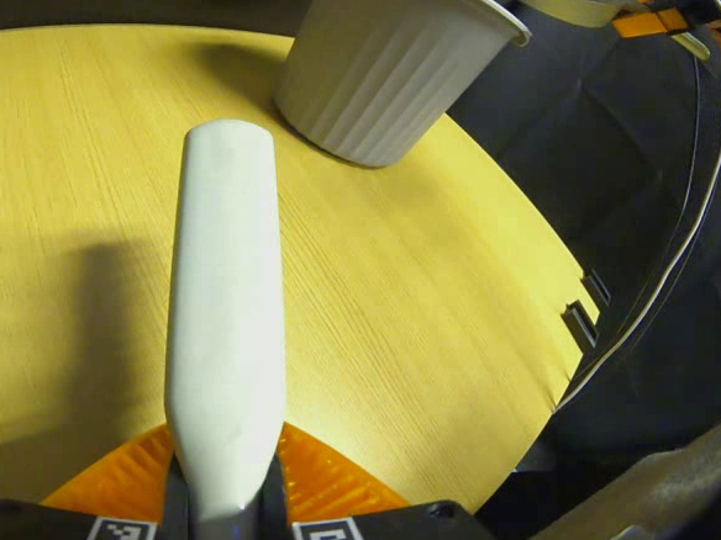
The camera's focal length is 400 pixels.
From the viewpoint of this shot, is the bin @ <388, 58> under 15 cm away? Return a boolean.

false

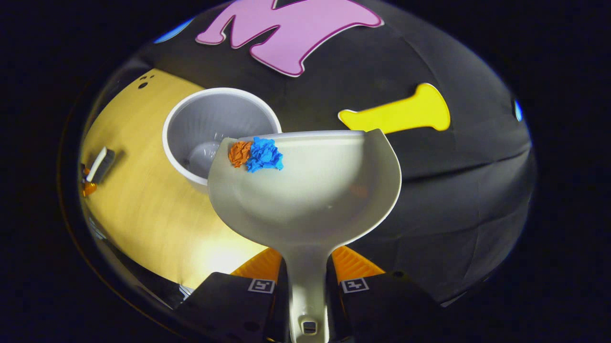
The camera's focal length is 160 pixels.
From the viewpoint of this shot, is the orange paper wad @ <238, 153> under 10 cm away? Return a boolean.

false

